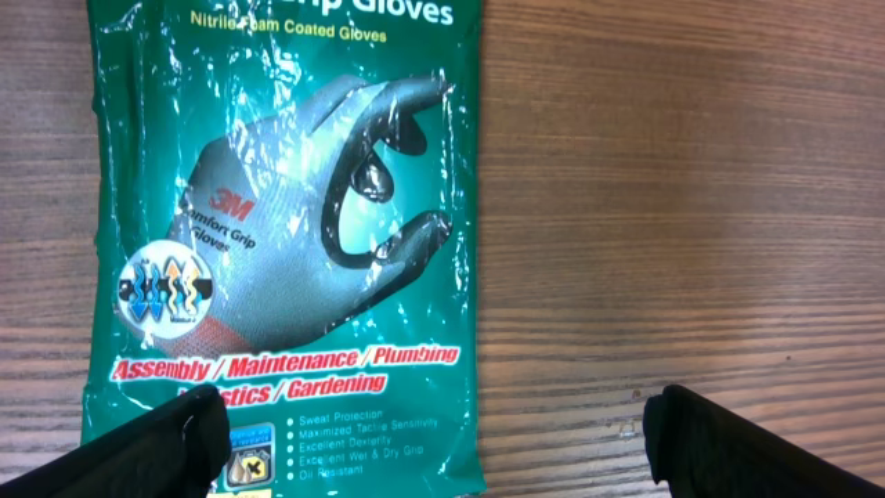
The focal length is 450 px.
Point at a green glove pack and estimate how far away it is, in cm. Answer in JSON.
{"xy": [286, 108], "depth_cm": 15.3}
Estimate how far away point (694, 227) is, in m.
0.213
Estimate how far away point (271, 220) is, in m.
0.153
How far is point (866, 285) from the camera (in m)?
0.240
